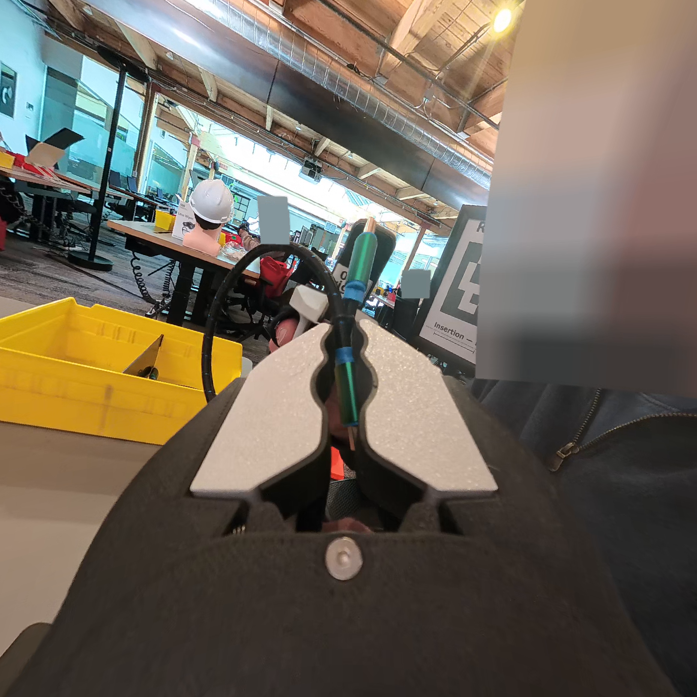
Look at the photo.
Point 91,272 is more remote from the camera than point 649,648 by 287 centimeters.
From the look of it, point 169,473 is 7 centimeters from the camera.
The distance from the camera to point 346,53 is 339 centimeters.
